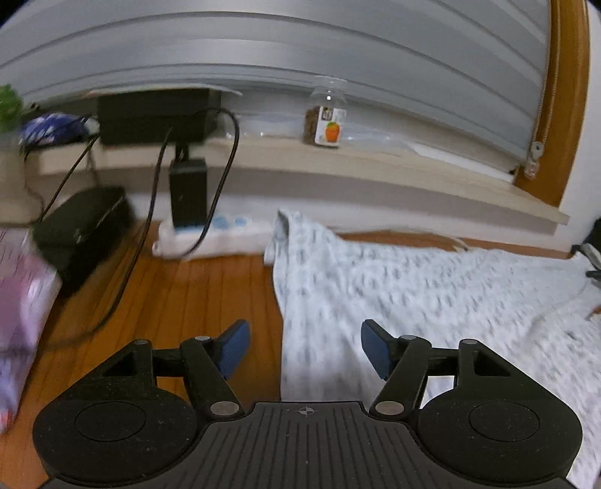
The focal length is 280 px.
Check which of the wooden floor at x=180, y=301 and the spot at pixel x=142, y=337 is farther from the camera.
The wooden floor at x=180, y=301.
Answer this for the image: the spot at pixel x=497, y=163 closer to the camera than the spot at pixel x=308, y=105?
No.
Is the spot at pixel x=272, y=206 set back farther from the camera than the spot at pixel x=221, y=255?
Yes.
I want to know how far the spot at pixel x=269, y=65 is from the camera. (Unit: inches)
Approx. 12.2 in.
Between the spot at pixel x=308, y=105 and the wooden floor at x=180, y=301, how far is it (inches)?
Approx. 10.0 in.
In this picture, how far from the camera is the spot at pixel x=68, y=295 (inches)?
Approx. 7.2 in.
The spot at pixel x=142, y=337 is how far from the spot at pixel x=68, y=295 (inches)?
Approx. 3.8 in.
